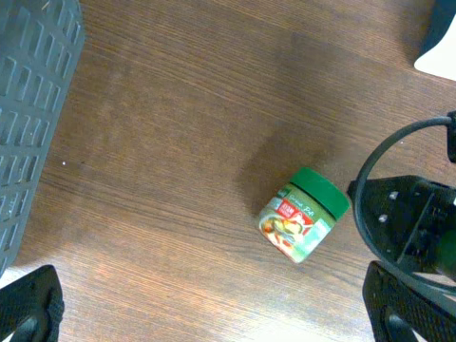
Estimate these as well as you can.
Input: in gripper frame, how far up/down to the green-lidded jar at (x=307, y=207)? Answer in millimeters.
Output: It's 92 millimetres down.
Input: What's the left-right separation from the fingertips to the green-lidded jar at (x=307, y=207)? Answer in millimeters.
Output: That's 91 millimetres right.
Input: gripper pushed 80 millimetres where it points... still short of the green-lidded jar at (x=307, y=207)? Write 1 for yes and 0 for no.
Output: 1
